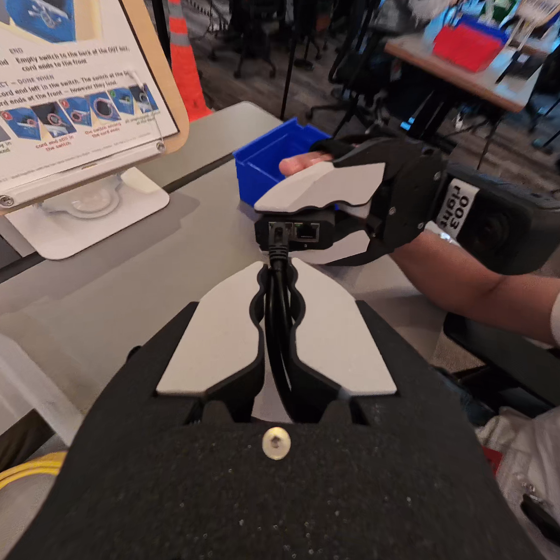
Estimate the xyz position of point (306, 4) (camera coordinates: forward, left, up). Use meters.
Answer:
(2.471, -0.284, 2.898)

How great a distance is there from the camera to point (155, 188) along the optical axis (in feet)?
1.566

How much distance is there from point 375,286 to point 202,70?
2.871 m

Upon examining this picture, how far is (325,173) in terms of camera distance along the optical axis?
148 millimetres

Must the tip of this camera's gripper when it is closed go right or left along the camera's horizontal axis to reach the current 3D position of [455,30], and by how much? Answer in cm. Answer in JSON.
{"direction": "right", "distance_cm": 88.6}

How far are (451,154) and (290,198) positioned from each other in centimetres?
290.8

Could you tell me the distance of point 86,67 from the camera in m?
0.284

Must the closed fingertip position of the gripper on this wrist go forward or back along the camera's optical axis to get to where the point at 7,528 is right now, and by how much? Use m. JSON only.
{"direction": "forward", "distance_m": 0.082}

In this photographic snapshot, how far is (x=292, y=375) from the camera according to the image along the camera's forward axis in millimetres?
75

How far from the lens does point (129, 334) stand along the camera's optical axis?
0.334 meters

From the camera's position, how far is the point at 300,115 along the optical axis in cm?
214.9

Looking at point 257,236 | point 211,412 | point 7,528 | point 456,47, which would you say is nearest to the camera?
point 211,412

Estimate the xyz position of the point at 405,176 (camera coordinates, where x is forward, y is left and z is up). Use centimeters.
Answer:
(16.9, -9.0, 7.4)

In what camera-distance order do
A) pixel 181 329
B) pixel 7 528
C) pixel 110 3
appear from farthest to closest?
pixel 110 3 > pixel 7 528 > pixel 181 329

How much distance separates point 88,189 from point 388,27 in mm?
1921

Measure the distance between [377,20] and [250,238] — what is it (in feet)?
6.295

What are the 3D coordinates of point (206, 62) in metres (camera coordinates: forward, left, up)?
(2.355, 0.732, 2.176)

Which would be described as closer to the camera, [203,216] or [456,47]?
[203,216]

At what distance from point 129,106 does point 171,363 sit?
1.327 feet

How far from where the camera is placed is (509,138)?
2697 millimetres

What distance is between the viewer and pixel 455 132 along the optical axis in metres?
2.341

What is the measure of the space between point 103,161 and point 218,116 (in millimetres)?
468

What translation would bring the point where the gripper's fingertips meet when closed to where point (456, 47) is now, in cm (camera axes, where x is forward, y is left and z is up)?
(107.3, -91.4, 119.3)

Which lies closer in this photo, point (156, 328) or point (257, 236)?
point (257, 236)

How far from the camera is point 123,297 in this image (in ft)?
1.177

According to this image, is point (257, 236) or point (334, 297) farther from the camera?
point (257, 236)

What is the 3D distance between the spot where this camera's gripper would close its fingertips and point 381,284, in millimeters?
373
